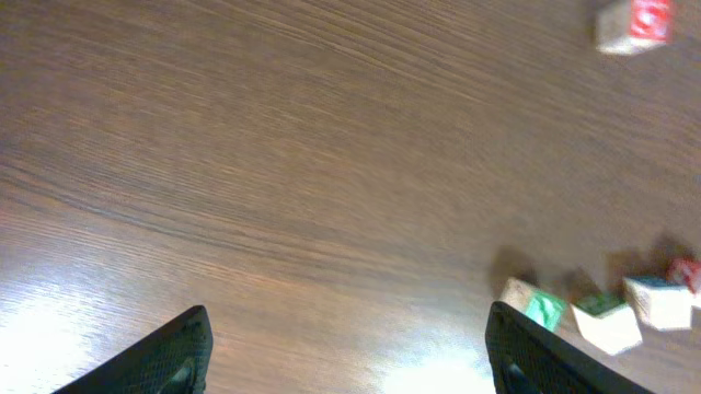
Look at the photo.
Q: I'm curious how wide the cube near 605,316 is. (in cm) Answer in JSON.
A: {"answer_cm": 4.2}
